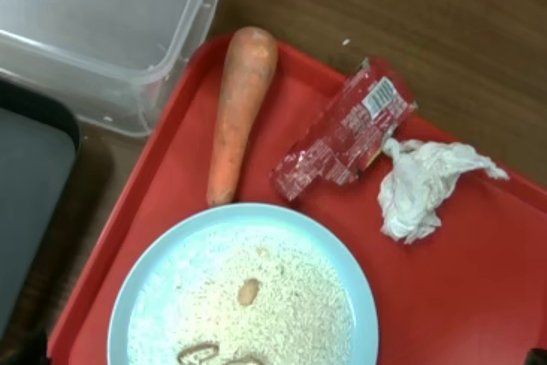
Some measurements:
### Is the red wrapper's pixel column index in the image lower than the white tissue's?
Yes.

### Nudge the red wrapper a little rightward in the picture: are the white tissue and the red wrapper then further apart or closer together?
Closer together.

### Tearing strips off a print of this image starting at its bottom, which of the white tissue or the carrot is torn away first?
The white tissue.

